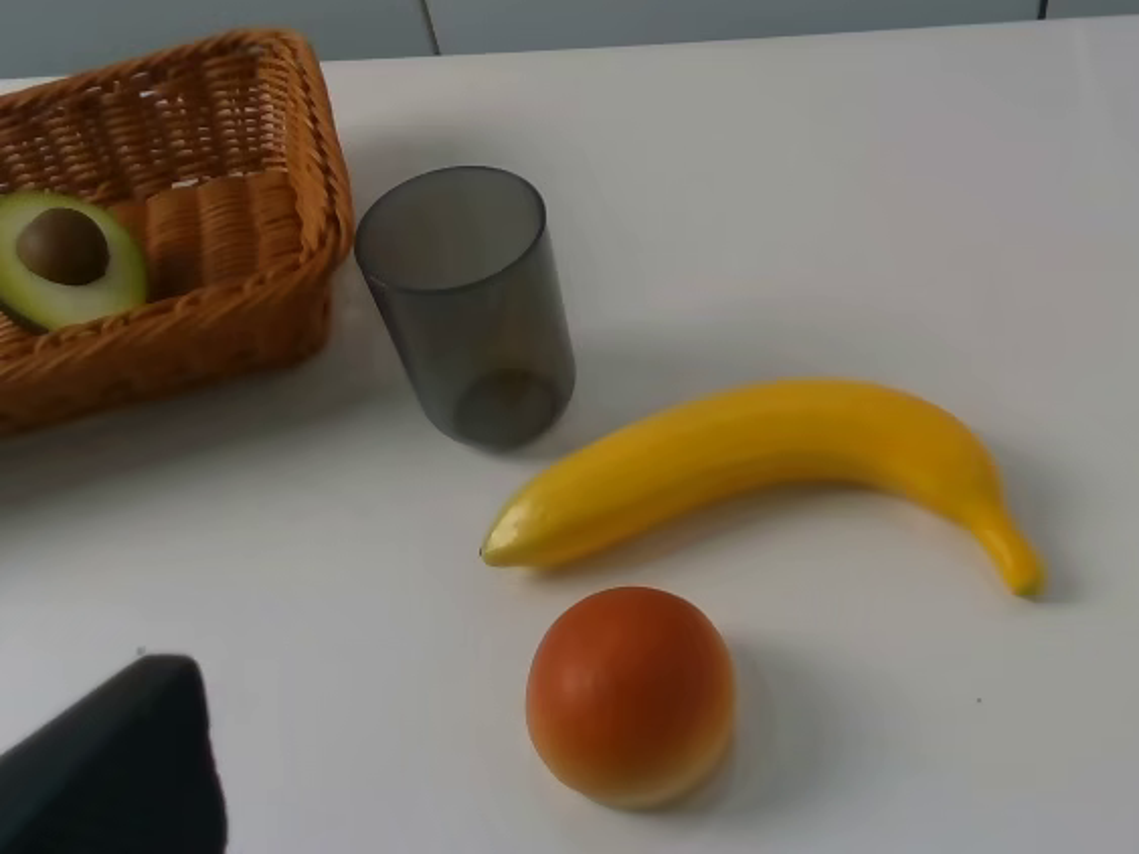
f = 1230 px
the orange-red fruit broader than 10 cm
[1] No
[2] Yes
1
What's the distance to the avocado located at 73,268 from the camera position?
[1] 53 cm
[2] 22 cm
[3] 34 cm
1
